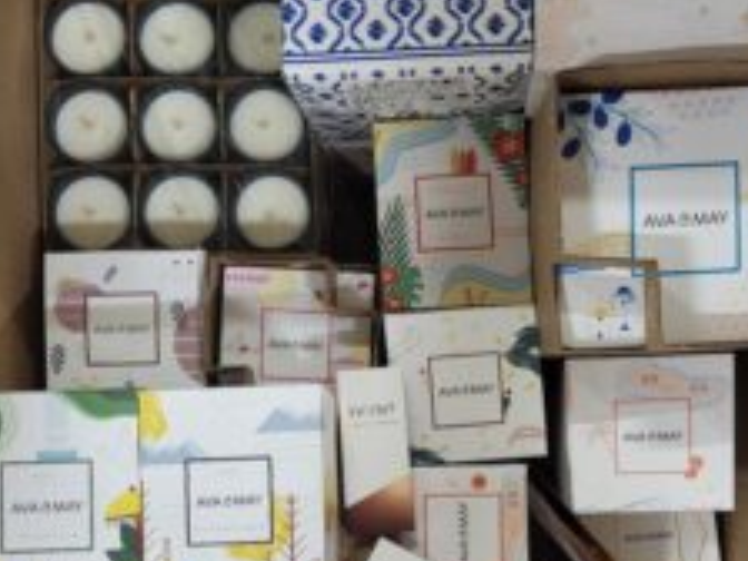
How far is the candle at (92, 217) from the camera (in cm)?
58.4
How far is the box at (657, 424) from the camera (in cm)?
54.4
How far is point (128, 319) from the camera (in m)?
0.52
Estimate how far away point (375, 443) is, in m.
0.47
